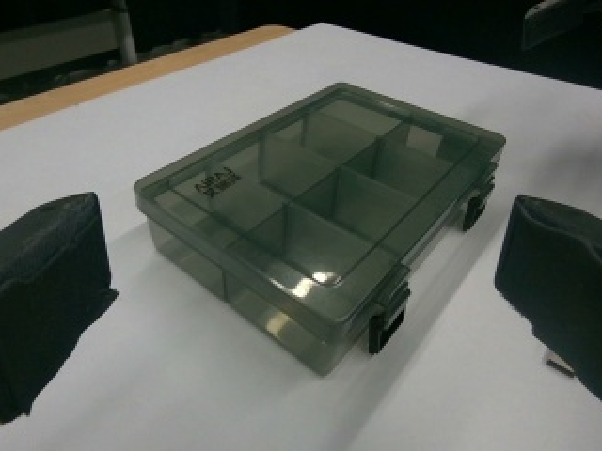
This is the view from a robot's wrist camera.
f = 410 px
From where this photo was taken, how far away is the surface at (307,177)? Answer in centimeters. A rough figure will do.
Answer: Looks like 26 cm.
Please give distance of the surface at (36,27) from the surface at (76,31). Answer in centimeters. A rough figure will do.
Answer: Close to 12 cm.
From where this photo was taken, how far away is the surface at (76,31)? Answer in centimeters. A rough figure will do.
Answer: Its depth is about 139 cm.
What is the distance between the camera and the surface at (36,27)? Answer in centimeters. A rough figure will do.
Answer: The camera is 133 cm from the surface at (36,27).
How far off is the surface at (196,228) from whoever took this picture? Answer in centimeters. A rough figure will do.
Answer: About 19 cm.
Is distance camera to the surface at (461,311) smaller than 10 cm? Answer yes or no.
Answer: No.
